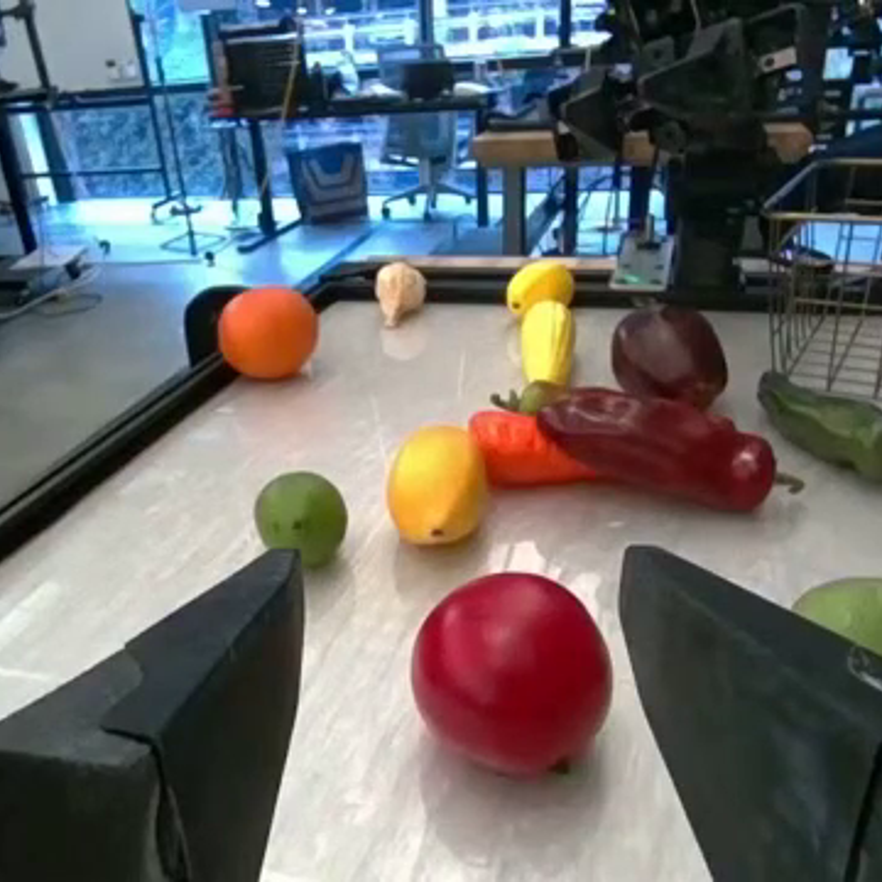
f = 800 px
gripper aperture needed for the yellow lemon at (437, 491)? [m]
0.049 m wide.
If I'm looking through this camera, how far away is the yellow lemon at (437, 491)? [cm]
Somewhere near 38.6 cm.
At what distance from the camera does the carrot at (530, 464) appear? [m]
Looks like 0.439 m.
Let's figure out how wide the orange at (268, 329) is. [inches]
Probably around 2.9 in.
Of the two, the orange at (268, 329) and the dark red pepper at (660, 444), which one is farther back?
Looks like the orange.
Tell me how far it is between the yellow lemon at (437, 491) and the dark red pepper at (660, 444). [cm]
Roughly 12.0 cm in a straight line.
